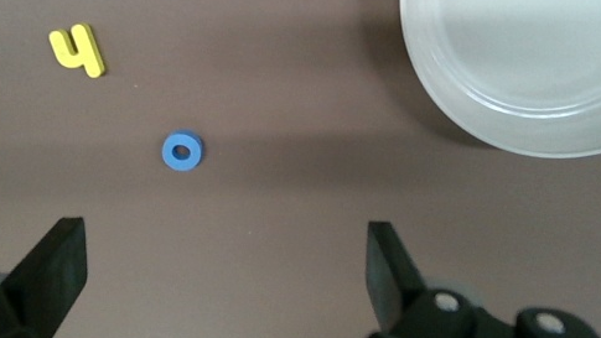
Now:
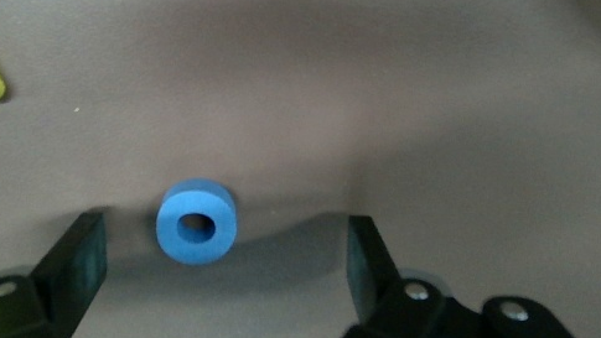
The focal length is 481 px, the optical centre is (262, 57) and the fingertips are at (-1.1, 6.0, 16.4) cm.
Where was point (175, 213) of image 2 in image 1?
[172, 144]
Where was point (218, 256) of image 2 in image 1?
[190, 168]
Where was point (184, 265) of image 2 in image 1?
[172, 170]
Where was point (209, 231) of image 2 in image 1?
[187, 155]
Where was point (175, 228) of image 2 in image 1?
[171, 151]
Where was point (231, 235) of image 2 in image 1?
[197, 158]
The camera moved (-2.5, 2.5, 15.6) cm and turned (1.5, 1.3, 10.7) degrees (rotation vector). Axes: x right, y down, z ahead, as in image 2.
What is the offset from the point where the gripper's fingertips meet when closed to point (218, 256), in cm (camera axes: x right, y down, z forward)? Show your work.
In image 1: (190, 168)
Lens distortion: small
With the camera's turn undone = (190, 168) rotated by (-1.5, -1.3, -10.7) degrees = (202, 194)
Parallax in y = 194 − 256 = -62 px
Pixels from centre = 194 − 57 = 137 px
Depth = (focal length × move down − pixels from centre × move ahead) / parallax = (481 × 2.5 − 137 × 15.6) / (-62) = (1202.5 − 2137.2) / (-62) = -934.7 / (-62) = 15.1 cm
Right of the camera = (x − centre x) × depth / focal length = (218 − 262) × 15.1 / 481 = -1.4 cm
Down from the camera = (y − centre y) × depth / focal length = (256 − 57) × 15.1 / 481 = 6.2 cm
From the fingertips = (right, down, depth) − fingertips = (-1.4, 6.2, 15.1) − (-1.1, 6.0, 16.4) = (-0.3, 0.2, -1.3) cm
Would closing now pinch that exact spot? yes
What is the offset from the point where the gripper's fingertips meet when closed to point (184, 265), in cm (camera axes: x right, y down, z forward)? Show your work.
In image 1: (172, 170)
Lens distortion: small
With the camera's turn undone = (172, 170) rotated by (-1.5, -1.3, -10.7) degrees = (184, 200)
Parallax in y = 200 − 265 = -65 px
Pixels from centre = 200 − 57 = 143 px
Depth = (focal length × move down − pixels from centre × move ahead) / parallax = (481 × 2.5 − 143 × 15.6) / (-65) = (1202.5 − 2230.8) / (-65) = -1028.3 / (-65) = 15.8 cm
Right of the camera = (x − centre x) × depth / focal length = (184 − 262) × 15.8 / 481 = -2.6 cm
Down from the camera = (y − centre y) × depth / focal length = (265 − 57) × 15.8 / 481 = 6.8 cm
From the fingertips = (right, down, depth) − fingertips = (-2.6, 6.8, 15.8) − (-1.1, 6.0, 16.4) = (-1.5, 0.8, -0.6) cm
Would closing now pinch that exact spot? yes
